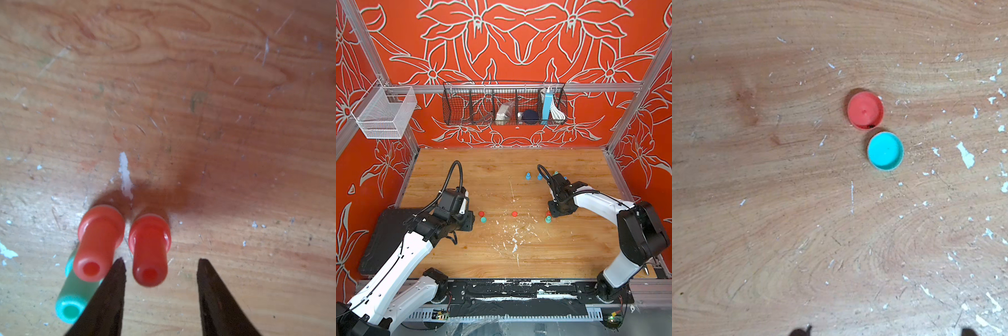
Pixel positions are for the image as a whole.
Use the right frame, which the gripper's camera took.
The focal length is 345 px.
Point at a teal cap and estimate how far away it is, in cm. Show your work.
Pixel: (885, 150)
Edges: (868, 142), (902, 159)
Span in the image = sqrt((902 - 868)**2 + (159 - 142)**2) = 38 px
Actual span ~ 2.8 cm
Depth = focal length * actual span / span in the image = 345 * 2.8 / 38 = 25.4 cm
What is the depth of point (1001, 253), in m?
0.264
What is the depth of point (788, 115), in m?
0.247
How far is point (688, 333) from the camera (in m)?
0.220
